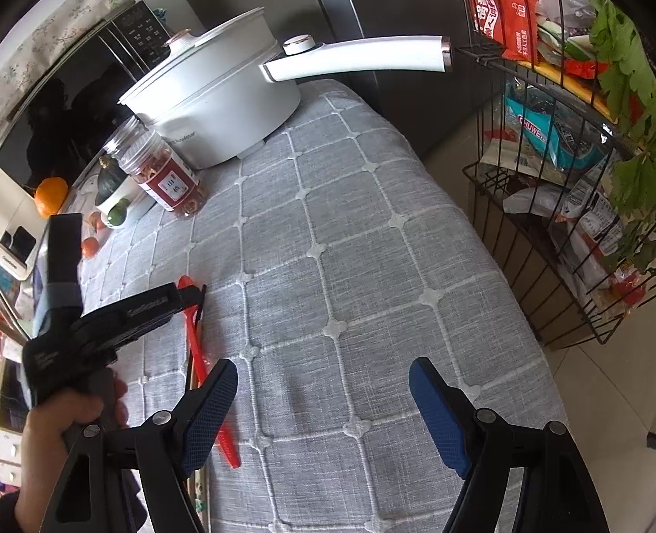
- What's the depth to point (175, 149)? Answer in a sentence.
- From the lens, point (175, 149) is about 29.5cm away.
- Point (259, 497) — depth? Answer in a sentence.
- Relative to the camera, point (259, 497) sits at a depth of 13.7cm.
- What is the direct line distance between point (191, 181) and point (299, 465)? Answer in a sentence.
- The distance separating point (191, 181) and point (299, 465) is roughly 31.7cm.
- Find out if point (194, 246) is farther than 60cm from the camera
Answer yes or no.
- no
